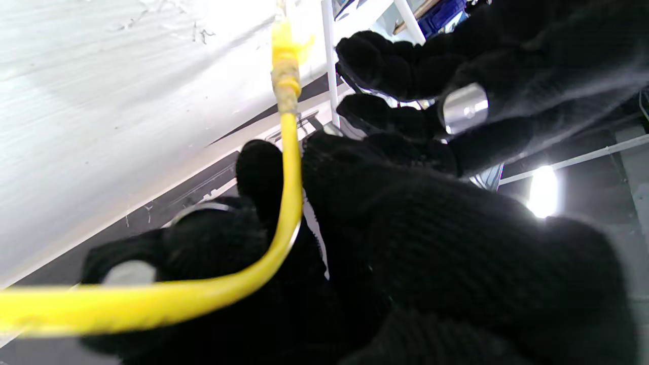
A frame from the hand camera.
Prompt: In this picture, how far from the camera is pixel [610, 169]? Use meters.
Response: Approximately 3.242 m

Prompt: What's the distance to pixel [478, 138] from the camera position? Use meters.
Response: Approximately 0.135 m

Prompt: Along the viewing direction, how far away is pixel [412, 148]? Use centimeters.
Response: Approximately 13.2 cm

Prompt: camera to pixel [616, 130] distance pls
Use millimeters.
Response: Approximately 3413 mm

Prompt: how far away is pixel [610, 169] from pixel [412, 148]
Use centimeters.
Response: Approximately 462.6 cm

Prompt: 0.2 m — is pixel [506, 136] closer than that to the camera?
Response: Yes

